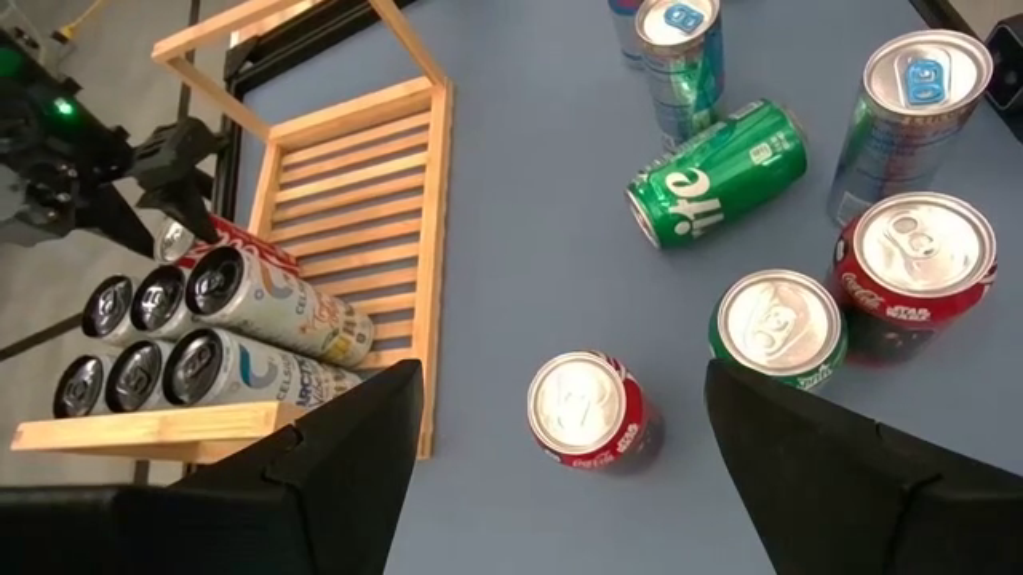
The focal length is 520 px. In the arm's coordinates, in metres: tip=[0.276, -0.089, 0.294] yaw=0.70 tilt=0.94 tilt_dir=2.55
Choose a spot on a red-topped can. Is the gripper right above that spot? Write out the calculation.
Red-topped can: pixel (595, 420)
Going straight down, the gripper lands at: (688, 529)
Offset right in the image ≈ -0.031 m
Offset up in the image ≈ 0.041 m
Image right, in the arm's axes = (cos(yaw), sin(yaw)) = (cos(0.70), sin(0.70)) = (0.765, 0.644)
Image up, in the arm's axes = (-sin(yaw), cos(yaw)) = (-0.644, 0.765)
Move = offset right × image right + offset up × image up = -0.031 × (0.765, 0.644) + 0.041 × (-0.644, 0.765) = (-0.050, 0.011) m
Target = tip + move = (0.276, -0.089) + (-0.050, 0.011) = (0.226, -0.078) m
Distance to move = √((-0.050)² + 0.011²) = 0.051 m
Lined up (within 0.02 m)? 0.051 ≥ 0.02, so no
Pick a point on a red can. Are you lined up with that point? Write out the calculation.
Red can: pixel (915, 269)
Going straight down, the gripper lands at: (688, 529)
Offset right in the image ≈ 0.132 m
Offset up in the image ≈ 0.094 m
Image right, in the arm's axes = (cos(yaw), sin(yaw)) = (cos(0.70), sin(0.70)) = (0.765, 0.644)
Image up, in the arm's axes = (-sin(yaw), cos(yaw)) = (-0.644, 0.765)
Move = offset right × image right + offset up × image up = 0.132 × (0.765, 0.644) + 0.094 × (-0.644, 0.765) = (0.040, 0.157) m
Target = tip + move = (0.276, -0.089) + (0.040, 0.157) = (0.316, 0.068) m
Distance to move = √(0.040² + 0.157²) = 0.162 m
Lined up (within 0.02 m)? 0.162 ≥ 0.02, so no
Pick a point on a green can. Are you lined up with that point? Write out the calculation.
Green can: pixel (740, 162)
Going straight down, the gripper lands at: (688, 529)
Offset right in the image ≈ 0.078 m
Offset up in the image ≈ 0.220 m
Image right, in the arm's axes = (cos(yaw), sin(yaw)) = (cos(0.70), sin(0.70)) = (0.765, 0.644)
Image up, in the arm's axes = (-sin(yaw), cos(yaw)) = (-0.644, 0.765)
Move = offset right × image right + offset up × image up = 0.078 × (0.765, 0.644) + 0.220 × (-0.644, 0.765) = (-0.082, 0.219) m
Target = tip + move = (0.276, -0.089) + (-0.082, 0.219) = (0.194, 0.130) m
Distance to move = √((-0.082)² + 0.219²) = 0.234 m
Lined up (within 0.02 m)? 0.234 ≥ 0.02, so no
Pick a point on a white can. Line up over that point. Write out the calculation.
White can: pixel (246, 297)
Going straight down, the gripper lands at: (688, 529)
Offset right in the image ≈ -0.261 m
Offset up in the image ≈ 0.142 m
Image right, in the arm's axes = (cos(yaw), sin(yaw)) = (cos(0.70), sin(0.70)) = (0.765, 0.644)
Image up, in the arm's axes = (-sin(yaw), cos(yaw)) = (-0.644, 0.765)
Move = offset right × image right + offset up × image up = -0.261 × (0.765, 0.644) + 0.142 × (-0.644, 0.765) = (-0.291, -0.059) m
Target = tip + move = (0.276, -0.089) + (-0.291, -0.059) = (-0.015, -0.148) m
Distance to move = √((-0.291)² + (-0.059)²) = 0.297 m
Lined up before moving (within 0.02 m)? 0.297 ≥ 0.02, so no
